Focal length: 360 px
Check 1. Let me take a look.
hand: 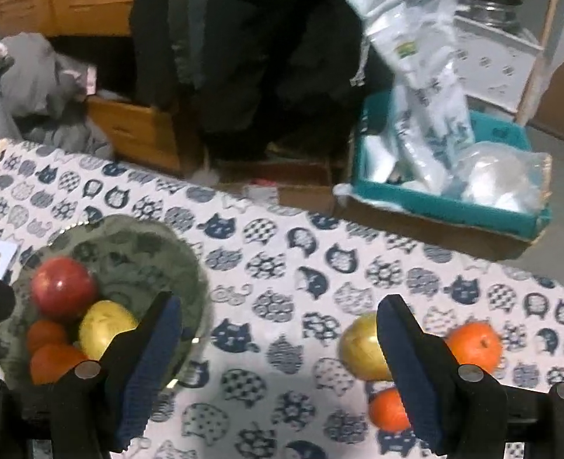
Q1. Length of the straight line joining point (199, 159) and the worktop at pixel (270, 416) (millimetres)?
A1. 828 mm

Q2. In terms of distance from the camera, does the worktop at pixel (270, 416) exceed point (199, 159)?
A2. No

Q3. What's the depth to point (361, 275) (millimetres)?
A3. 392 mm

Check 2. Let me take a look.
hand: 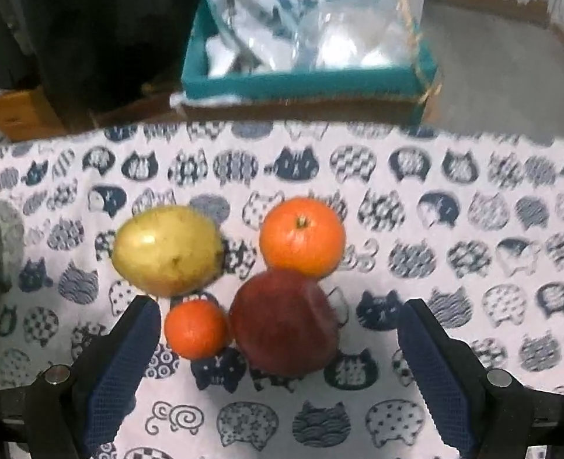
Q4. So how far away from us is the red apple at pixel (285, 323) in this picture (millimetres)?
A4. 205 mm

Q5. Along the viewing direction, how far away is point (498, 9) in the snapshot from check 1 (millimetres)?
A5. 588 mm

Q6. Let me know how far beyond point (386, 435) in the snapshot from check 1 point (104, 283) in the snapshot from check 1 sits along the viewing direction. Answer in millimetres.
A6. 96 mm

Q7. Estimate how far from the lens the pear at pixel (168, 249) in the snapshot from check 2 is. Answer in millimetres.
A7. 232 mm

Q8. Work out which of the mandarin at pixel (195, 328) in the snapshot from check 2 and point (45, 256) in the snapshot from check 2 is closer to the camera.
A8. The mandarin at pixel (195, 328) in the snapshot from check 2

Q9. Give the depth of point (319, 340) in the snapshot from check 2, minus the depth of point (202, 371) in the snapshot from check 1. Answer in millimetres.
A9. -100 mm

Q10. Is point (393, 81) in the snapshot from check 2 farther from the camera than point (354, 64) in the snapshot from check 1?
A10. No

